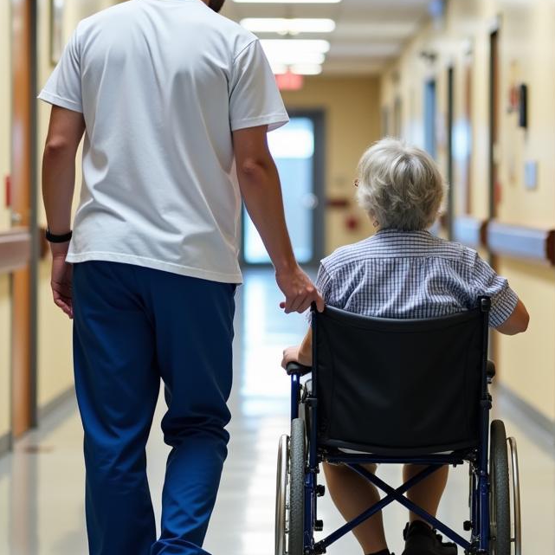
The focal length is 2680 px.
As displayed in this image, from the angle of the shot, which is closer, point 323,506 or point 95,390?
point 95,390

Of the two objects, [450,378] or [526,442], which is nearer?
[450,378]

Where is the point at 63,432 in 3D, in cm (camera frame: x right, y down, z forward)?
(-107, 77, 1331)

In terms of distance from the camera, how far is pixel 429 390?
5888 millimetres

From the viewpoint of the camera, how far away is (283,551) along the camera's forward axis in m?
6.05

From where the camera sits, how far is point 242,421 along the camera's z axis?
13.7m

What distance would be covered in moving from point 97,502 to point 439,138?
59.5 ft

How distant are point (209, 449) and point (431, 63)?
18851mm

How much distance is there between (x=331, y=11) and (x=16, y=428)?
472 inches

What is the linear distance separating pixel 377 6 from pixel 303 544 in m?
18.2

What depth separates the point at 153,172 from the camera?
5960 millimetres

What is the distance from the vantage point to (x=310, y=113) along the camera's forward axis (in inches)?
1586

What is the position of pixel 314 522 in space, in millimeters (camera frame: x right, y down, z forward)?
(83, 549, 5992)

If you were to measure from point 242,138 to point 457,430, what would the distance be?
2.67ft

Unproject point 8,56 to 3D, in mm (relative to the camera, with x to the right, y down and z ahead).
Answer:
(-1249, -1025, 12416)

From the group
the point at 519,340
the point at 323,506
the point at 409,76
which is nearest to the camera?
the point at 323,506

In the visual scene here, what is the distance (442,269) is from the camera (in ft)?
20.0

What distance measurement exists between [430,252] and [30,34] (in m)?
8.03

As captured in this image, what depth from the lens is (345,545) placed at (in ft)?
27.9

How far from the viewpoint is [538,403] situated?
1407cm

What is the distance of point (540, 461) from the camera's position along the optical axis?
1171 cm

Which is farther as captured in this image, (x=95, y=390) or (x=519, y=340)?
(x=519, y=340)

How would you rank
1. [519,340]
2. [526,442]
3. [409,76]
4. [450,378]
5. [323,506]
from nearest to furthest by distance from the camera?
[450,378] < [323,506] < [526,442] < [519,340] < [409,76]
